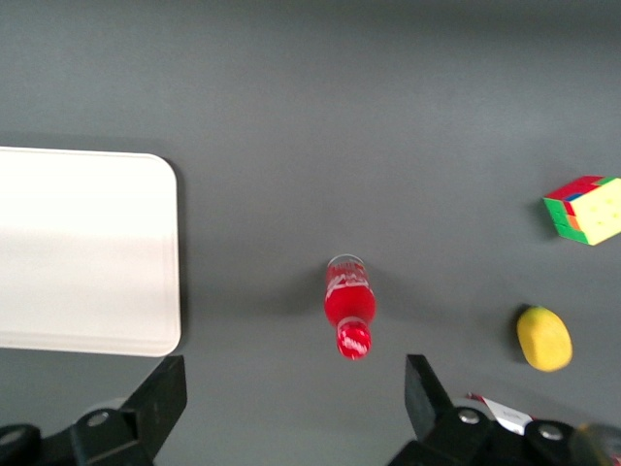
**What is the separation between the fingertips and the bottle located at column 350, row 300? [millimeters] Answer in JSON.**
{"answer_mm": 201}

